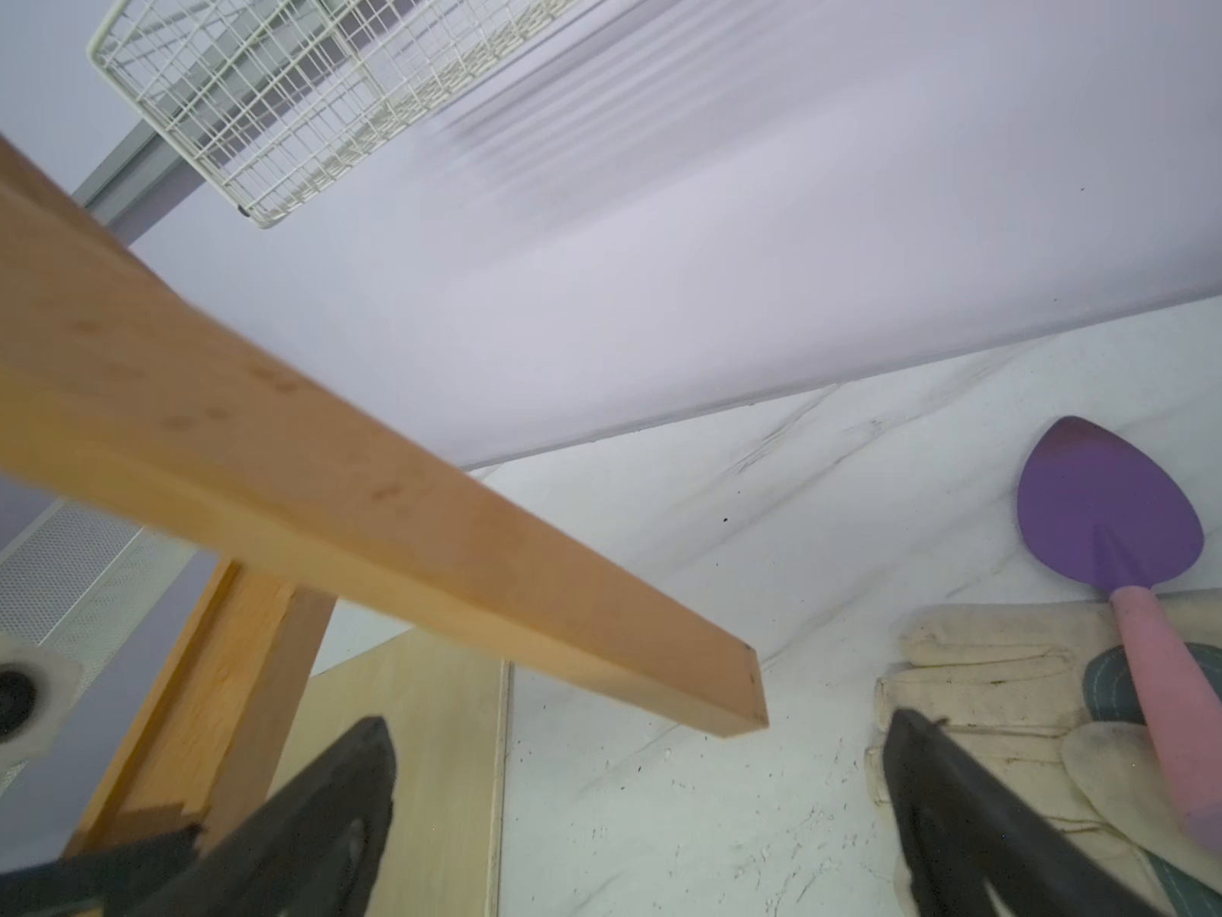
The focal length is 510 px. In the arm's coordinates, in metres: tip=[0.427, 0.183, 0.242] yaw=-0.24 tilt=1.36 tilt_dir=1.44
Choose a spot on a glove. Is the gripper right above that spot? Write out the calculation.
Glove: at (977, 691)
Going straight down, the gripper lands: below the picture
Error right in the picture ≈ 0.086 m
Error up in the picture ≈ 0.084 m
Picture right, in the arm's axes = (cos(yaw), sin(yaw)) = (cos(-0.24), sin(-0.24)) = (0.971, -0.238)
Picture up, in the arm's axes = (-sin(yaw), cos(yaw)) = (0.238, 0.971)
Move = error right * picture right + error up * picture up = 0.086 * (0.971, -0.238) + 0.084 * (0.238, 0.971) = (0.103, 0.061) m
Target = tip + move = (0.427, 0.183) + (0.103, 0.061) = (0.530, 0.244) m
Length of the move = sqrt(0.103^2 + 0.061^2) = 0.120 m
Lined up (within 0.02 m)? 0.120 >= 0.02, so no
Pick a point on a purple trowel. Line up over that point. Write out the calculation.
Purple trowel: at (1104, 516)
Going straight down, the gripper lands: below the picture
Error right in the picture ≈ 0.182 m
Error up in the picture ≈ 0.155 m
Picture right, in the arm's axes = (cos(yaw), sin(yaw)) = (cos(-0.24), sin(-0.24)) = (0.971, -0.238)
Picture up, in the arm's axes = (-sin(yaw), cos(yaw)) = (0.238, 0.971)
Move = error right * picture right + error up * picture up = 0.182 * (0.971, -0.238) + 0.155 * (0.238, 0.971) = (0.214, 0.107) m
Target = tip + move = (0.427, 0.183) + (0.214, 0.107) = (0.641, 0.290) m
Length of the move = sqrt(0.214^2 + 0.107^2) = 0.239 m
Already lined up (within 0.02 m)? 0.239 >= 0.02, so no
